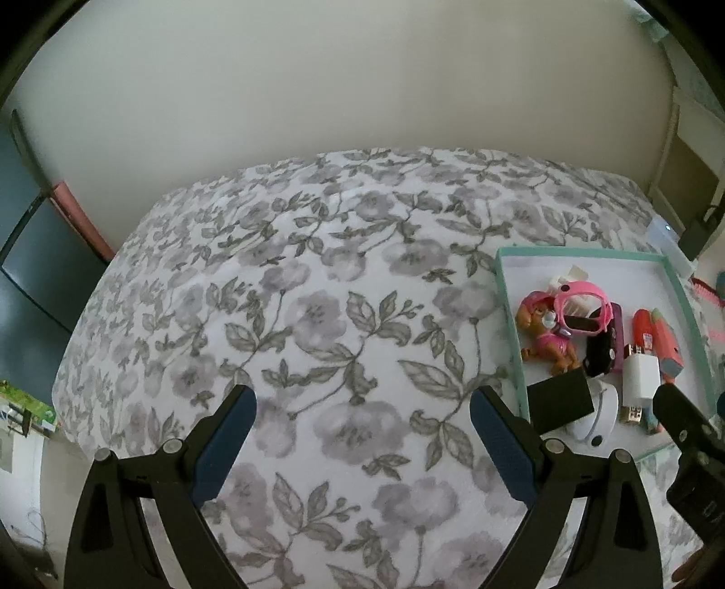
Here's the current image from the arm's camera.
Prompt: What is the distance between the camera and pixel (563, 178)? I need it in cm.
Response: 34.7

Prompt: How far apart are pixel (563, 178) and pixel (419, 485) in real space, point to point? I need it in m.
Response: 0.506

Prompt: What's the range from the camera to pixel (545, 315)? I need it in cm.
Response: 20.2

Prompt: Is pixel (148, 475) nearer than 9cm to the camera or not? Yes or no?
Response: yes

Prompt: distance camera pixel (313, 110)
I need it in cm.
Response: 45.4

